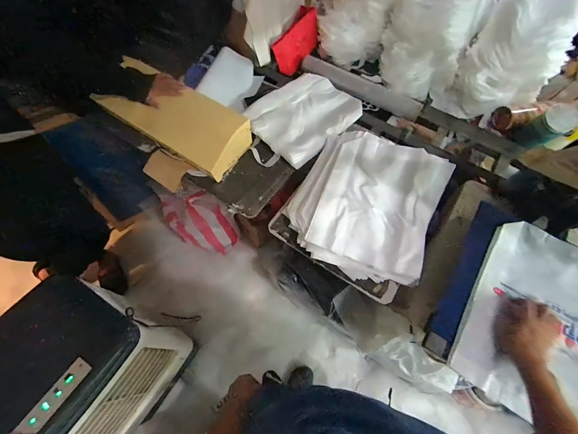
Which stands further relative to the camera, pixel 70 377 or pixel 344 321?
pixel 344 321

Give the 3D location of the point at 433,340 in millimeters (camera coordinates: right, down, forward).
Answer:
(315, 267, 580)

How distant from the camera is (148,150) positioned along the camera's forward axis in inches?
35.67

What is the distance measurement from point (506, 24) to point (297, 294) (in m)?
1.229

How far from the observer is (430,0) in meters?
0.923

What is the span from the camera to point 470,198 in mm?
851

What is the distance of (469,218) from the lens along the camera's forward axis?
82.9cm

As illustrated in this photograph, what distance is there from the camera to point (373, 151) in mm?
850

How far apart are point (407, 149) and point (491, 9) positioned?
799 mm

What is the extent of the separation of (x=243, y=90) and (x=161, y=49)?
369mm

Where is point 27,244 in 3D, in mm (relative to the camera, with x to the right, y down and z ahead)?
(-881, 91, 901)

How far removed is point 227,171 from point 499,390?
86.2 cm

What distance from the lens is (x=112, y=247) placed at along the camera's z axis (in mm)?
1495

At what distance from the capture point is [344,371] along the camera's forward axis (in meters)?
1.271

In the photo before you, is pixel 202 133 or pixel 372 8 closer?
pixel 202 133

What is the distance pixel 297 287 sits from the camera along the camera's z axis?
1121 millimetres

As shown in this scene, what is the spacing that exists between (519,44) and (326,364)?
147.4 cm

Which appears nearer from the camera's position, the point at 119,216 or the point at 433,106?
the point at 433,106

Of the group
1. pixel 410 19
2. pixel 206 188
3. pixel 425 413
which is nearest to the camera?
pixel 206 188

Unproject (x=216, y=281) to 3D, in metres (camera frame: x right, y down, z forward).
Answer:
(-0.407, 0.363, 1.494)

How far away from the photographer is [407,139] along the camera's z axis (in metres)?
0.974

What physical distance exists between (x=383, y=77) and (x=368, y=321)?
3.191 ft

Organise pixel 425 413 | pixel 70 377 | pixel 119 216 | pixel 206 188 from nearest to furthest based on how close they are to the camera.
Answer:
pixel 70 377 < pixel 206 188 < pixel 425 413 < pixel 119 216
